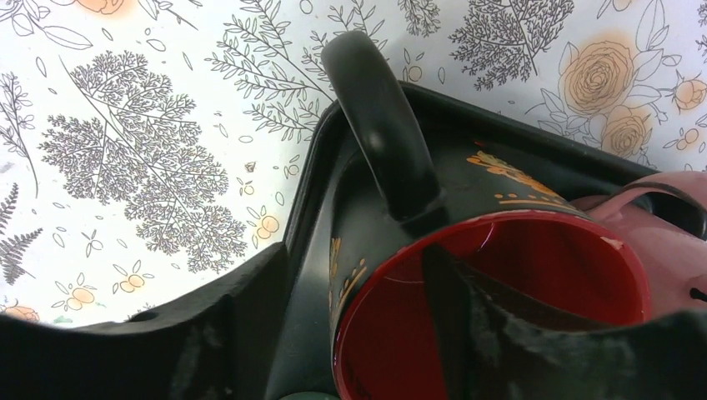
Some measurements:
Prompt: False or true: from the camera, it is false that the pink mug at 671,250 is left of the dark mug at 440,195?
Response: True.

Prompt: If a divider were set up midway between the pink mug at 671,250 and the dark mug at 440,195, which compartment would the dark mug at 440,195 end up in, from the camera's view: right or left?
Response: Left.

Prompt: Sorting detections by x descending, would the black tray at 580,171 come before or after an object sitting exactly at the image centre?
Response: Before.

